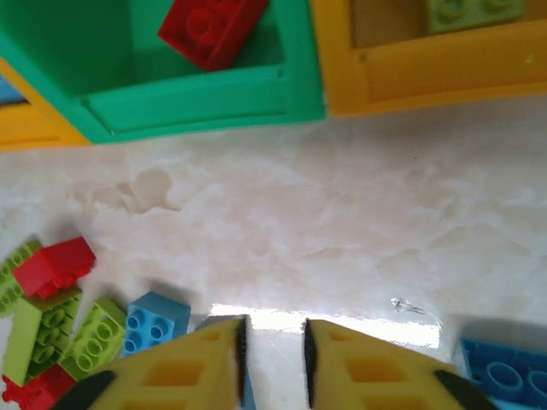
[request] Seen from the reverse side of a transparent slide of this photo, which side of the small red lego at (55,266) is the blue brick at (158,319) on: right or left?
[reply] Left.
[request] If the camera were level and pointing due south, would the small red lego at (55,266) be toward the east or west?
[reply] East.
[request] If the lime green brick at (43,322) were knocked directly away from the blue brick at (158,319), would it slide toward the left or right edge of the picture?
[reply] Left.
